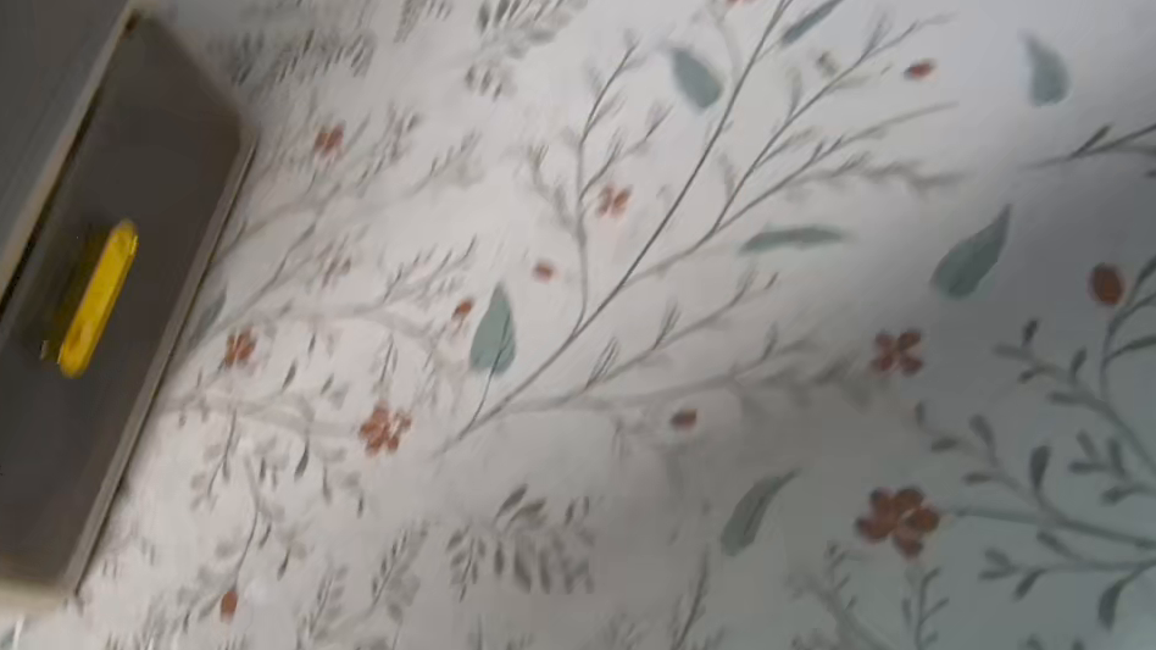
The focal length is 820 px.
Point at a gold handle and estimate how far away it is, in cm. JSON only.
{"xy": [99, 277], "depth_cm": 27.8}
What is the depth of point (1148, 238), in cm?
22.5
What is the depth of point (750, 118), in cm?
27.8
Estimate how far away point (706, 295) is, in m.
0.265
